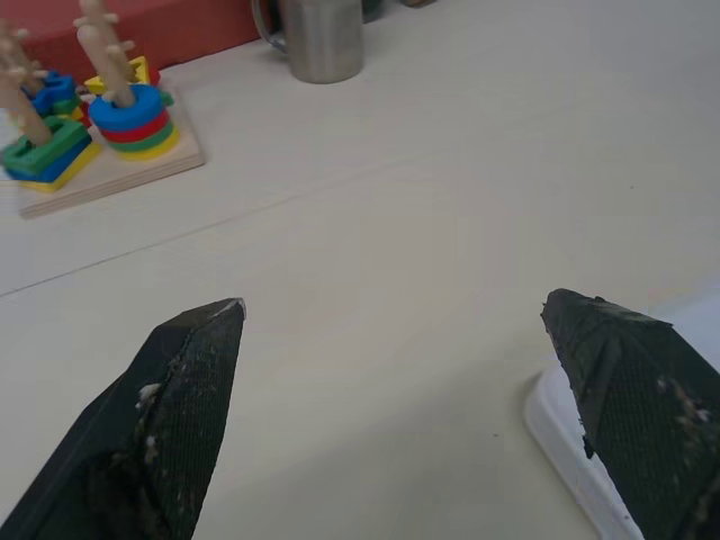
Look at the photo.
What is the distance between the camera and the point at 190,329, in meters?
0.077 meters
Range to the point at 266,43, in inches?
19.4 inches
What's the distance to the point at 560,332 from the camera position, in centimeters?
9.5 centimeters
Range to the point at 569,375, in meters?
0.093 meters
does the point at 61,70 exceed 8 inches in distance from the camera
yes
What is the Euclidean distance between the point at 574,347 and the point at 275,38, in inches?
18.4 inches
